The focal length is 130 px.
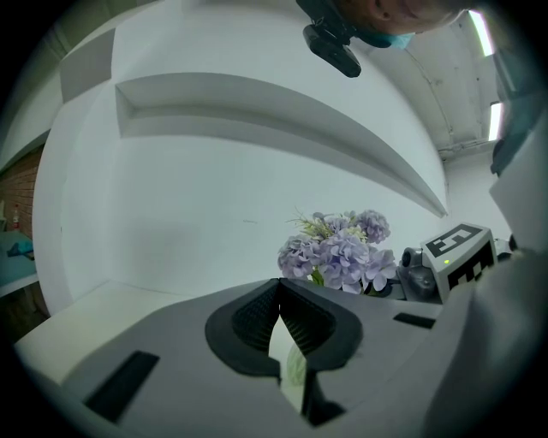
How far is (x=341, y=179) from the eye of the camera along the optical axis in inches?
20.15

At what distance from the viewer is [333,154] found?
1.603 ft

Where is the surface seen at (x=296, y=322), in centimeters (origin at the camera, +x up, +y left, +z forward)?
(-7.7, -1.6, 8.0)

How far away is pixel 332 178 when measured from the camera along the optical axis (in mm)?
497

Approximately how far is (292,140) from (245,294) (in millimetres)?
493

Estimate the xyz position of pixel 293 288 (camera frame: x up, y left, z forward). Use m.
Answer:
(-0.051, -0.013, 0.087)

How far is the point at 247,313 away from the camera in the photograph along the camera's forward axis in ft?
0.212

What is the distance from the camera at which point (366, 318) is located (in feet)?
0.153

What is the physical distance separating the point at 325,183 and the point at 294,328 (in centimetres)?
50.1

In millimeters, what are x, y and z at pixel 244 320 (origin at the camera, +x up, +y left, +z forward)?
(-59, 18, 62)

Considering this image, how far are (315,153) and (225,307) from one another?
536 millimetres

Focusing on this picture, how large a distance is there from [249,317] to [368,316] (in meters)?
0.067

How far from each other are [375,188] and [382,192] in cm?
8.3

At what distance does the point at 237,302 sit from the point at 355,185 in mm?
657

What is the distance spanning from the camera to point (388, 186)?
64.5 cm

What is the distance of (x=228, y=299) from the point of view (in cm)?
6.8

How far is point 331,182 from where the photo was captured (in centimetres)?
49.8

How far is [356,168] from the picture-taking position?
537 mm
